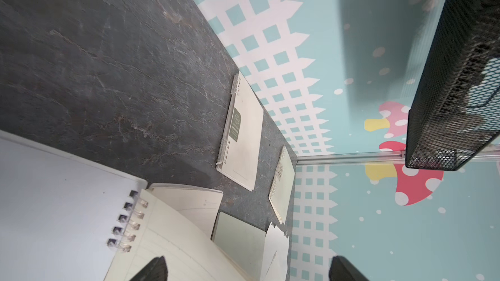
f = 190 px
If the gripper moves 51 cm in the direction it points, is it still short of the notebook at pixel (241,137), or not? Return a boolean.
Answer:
False
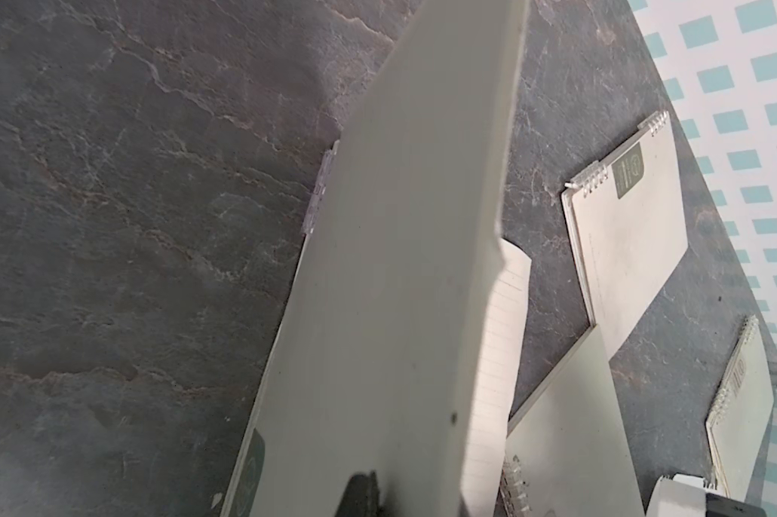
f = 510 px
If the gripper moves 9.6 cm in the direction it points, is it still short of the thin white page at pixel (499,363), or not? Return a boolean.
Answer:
True
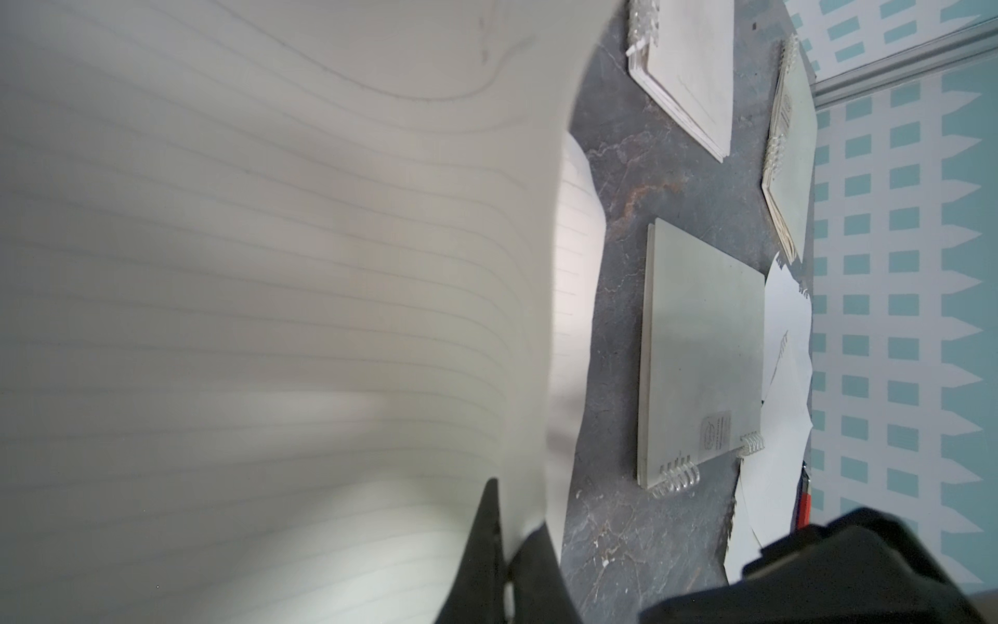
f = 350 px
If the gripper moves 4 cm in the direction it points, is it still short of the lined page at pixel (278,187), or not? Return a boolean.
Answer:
False
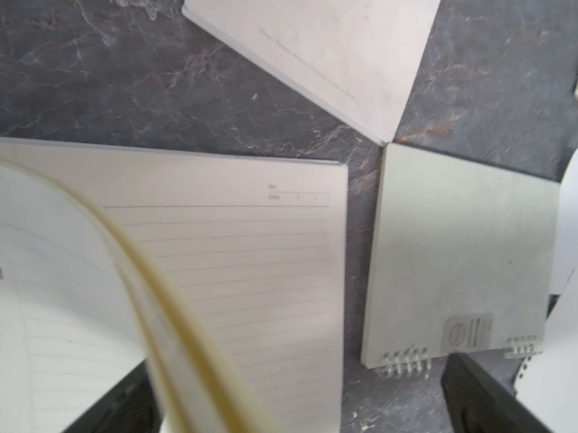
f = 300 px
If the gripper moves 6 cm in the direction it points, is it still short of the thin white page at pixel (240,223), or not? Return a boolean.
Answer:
True
